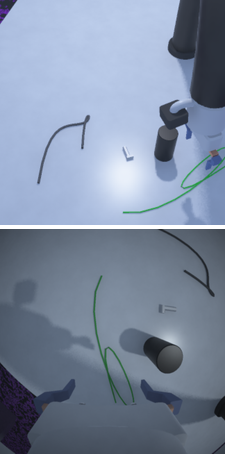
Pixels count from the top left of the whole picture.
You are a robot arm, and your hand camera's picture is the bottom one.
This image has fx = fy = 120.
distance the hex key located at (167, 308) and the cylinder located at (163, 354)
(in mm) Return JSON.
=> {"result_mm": 108}
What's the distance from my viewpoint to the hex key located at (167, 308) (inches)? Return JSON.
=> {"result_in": 8.6}
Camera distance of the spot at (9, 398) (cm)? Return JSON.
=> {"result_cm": 124.6}
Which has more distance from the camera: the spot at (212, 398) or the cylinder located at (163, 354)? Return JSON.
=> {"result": "spot at (212, 398)"}
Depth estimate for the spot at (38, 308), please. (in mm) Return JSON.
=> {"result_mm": 228}
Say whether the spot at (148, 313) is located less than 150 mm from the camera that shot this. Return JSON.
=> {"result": false}
